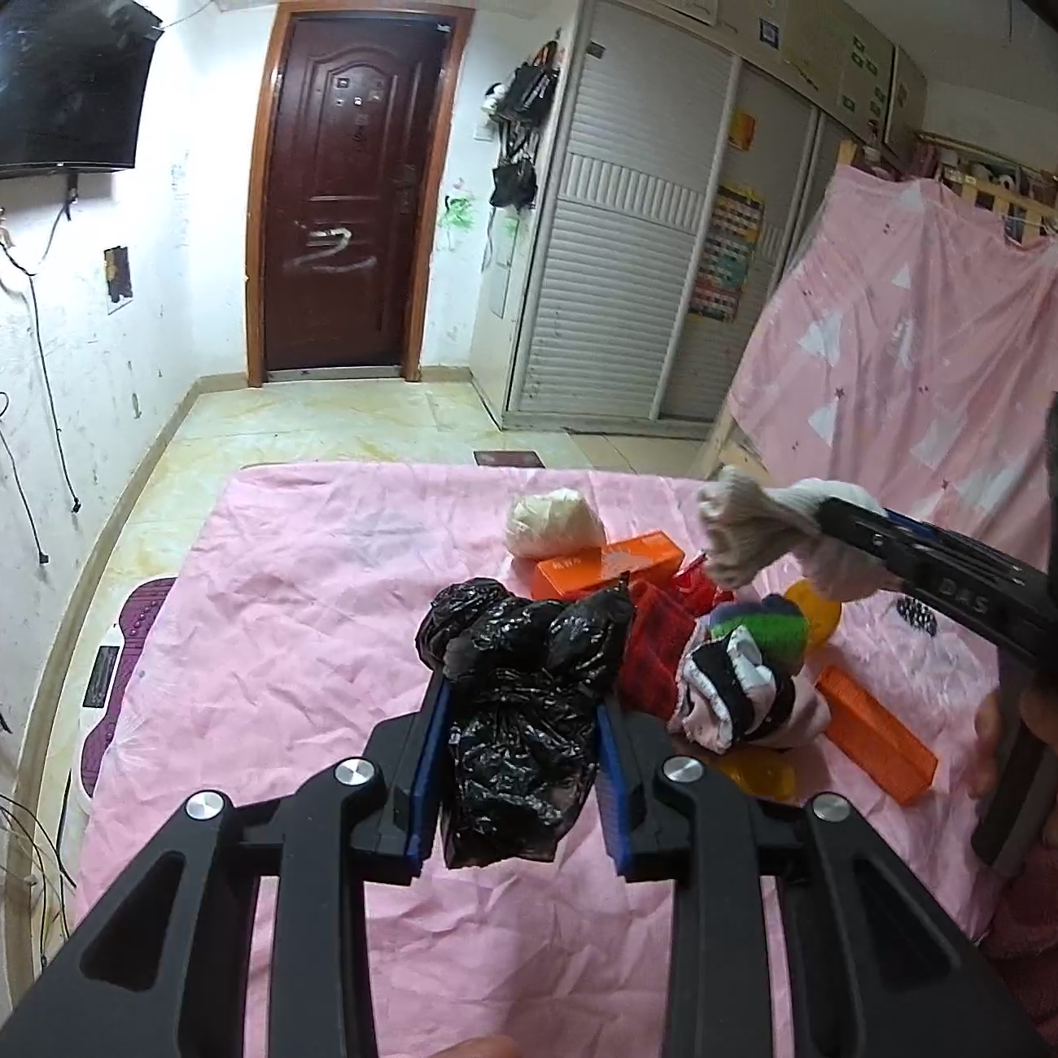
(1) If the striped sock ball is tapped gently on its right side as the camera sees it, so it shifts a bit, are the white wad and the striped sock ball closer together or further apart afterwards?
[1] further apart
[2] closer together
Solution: [2] closer together
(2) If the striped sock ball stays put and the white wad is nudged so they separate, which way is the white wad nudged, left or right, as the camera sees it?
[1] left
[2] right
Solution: [1] left
